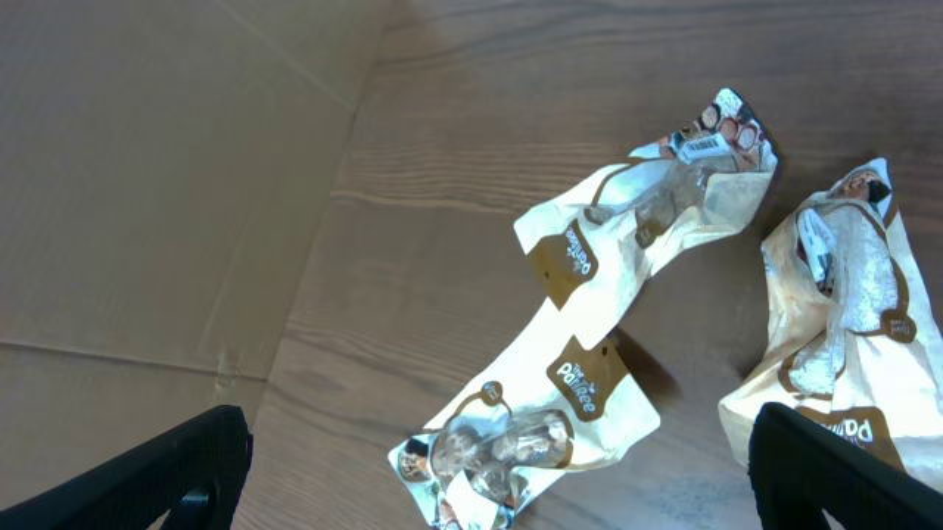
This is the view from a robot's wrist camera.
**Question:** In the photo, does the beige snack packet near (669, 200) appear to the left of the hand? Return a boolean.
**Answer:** False

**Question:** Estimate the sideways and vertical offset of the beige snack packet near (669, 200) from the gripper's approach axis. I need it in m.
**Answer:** Right by 0.159m; down by 0.052m.

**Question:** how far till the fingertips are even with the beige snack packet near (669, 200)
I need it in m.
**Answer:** About 0.302m.

